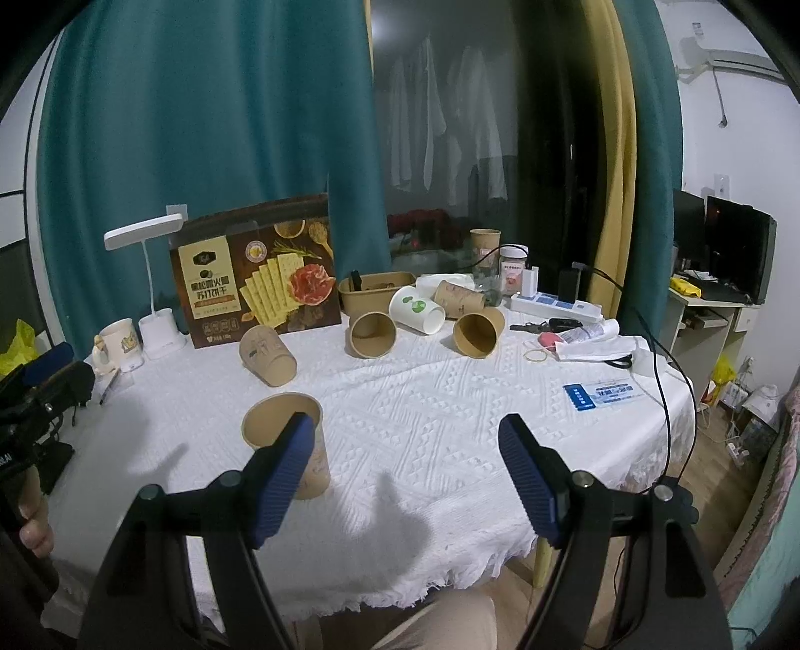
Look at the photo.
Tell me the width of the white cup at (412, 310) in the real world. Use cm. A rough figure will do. 6 cm.
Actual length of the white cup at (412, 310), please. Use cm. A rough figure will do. 10 cm.
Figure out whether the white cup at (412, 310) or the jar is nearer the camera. The white cup.
